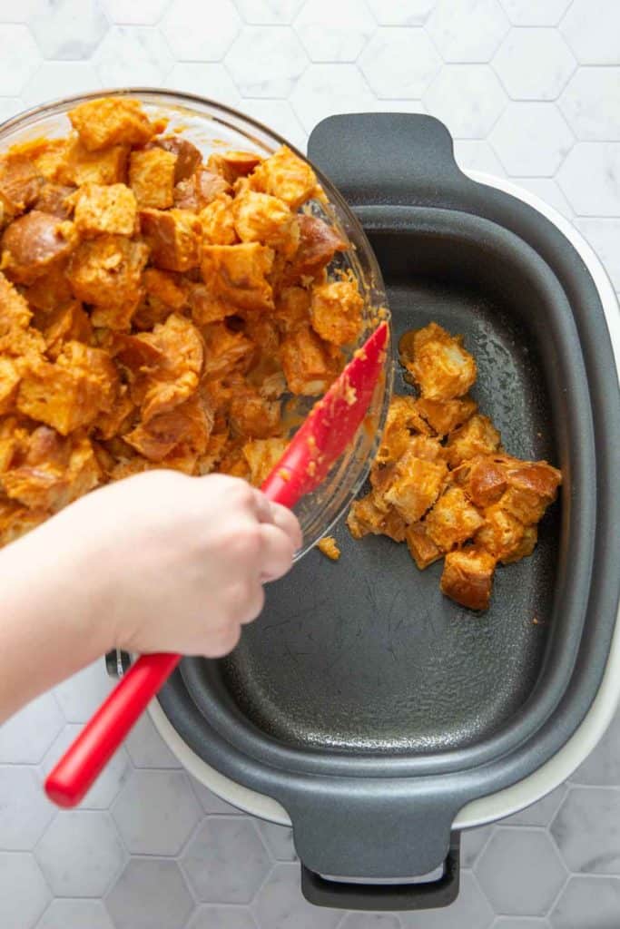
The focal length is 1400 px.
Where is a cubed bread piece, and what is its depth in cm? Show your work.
Position in the image: (68, 387)
Edges: (17, 406), (115, 370)
Size in pixels = √((115 - 17)² + (406 - 370)²) = 104 px
True size ≈ 4.6 cm
Depth = focal length × true size / size in pixels = 1400 × 4.6 / 104 = 61.9 cm
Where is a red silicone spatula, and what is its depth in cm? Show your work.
Position in the image: (280, 490)
Edges: (56, 802), (388, 330)
Size in pixels = √((388 - 56)² + (802 - 330)²) = 577 px
True size ≈ 25.5 cm
Depth = focal length × true size / size in pixels = 1400 × 25.5 / 577 = 61.9 cm
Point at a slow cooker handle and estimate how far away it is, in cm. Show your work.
Position in the image: (388, 159)
Edges: (308, 144), (471, 181)
Size in pixels = √((471 - 308)² + (181 - 144)²) = 167 px
True size ≈ 8.7 cm
Depth = focal length × true size / size in pixels = 1400 × 8.7 / 167 = 72.9 cm
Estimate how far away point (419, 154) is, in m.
0.729
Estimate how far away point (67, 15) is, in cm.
86.0
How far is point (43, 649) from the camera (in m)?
0.560
